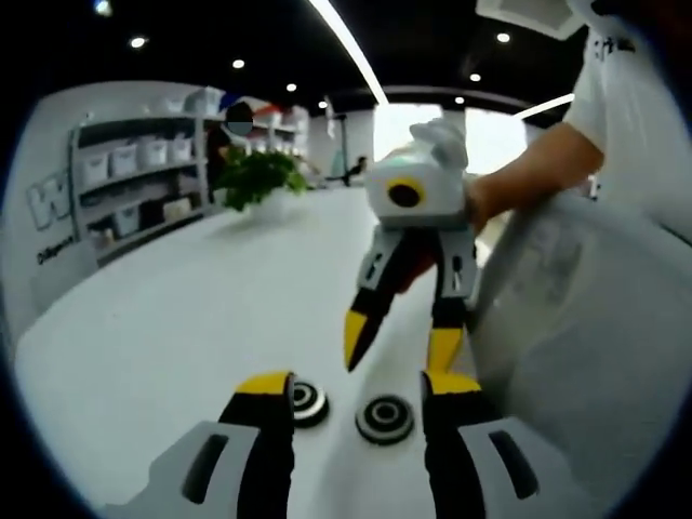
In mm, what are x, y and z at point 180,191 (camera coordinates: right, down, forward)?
(-2085, -894, 2091)

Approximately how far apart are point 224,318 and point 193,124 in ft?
8.656

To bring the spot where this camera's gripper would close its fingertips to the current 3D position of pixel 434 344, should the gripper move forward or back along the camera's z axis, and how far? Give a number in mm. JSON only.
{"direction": "forward", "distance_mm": 28}

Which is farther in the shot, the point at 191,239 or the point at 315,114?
the point at 315,114

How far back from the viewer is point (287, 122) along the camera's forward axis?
343.8cm

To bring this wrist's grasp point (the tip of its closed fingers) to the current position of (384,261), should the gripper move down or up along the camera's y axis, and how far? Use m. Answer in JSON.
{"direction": "up", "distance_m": 0.063}

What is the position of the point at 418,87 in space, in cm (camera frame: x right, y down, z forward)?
(130.9, -353.8, 338.9)

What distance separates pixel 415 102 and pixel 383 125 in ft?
3.224

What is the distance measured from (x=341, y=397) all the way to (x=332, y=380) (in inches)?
0.87

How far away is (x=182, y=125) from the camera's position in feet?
5.244

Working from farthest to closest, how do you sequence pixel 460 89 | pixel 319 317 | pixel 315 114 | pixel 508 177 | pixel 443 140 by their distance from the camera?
pixel 315 114, pixel 460 89, pixel 319 317, pixel 508 177, pixel 443 140

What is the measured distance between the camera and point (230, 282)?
383 mm

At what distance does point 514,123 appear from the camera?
3396 millimetres

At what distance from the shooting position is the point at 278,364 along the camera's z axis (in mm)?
213

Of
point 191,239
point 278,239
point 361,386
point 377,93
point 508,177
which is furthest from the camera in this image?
point 377,93

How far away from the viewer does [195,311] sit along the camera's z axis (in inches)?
11.63

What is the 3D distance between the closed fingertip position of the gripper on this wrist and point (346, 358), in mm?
61

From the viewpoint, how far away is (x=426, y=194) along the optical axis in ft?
0.485

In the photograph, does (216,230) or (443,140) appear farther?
(216,230)

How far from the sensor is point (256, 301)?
0.327 m

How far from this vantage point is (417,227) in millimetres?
185

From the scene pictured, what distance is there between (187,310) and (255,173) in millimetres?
553

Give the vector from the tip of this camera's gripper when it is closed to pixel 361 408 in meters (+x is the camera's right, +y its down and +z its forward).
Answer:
(0.003, 0.048, 0.034)

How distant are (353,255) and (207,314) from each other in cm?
30.3

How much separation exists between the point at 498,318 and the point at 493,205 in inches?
5.45

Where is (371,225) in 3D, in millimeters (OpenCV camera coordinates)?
(57, -124, 696)

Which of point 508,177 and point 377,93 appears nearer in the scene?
point 508,177
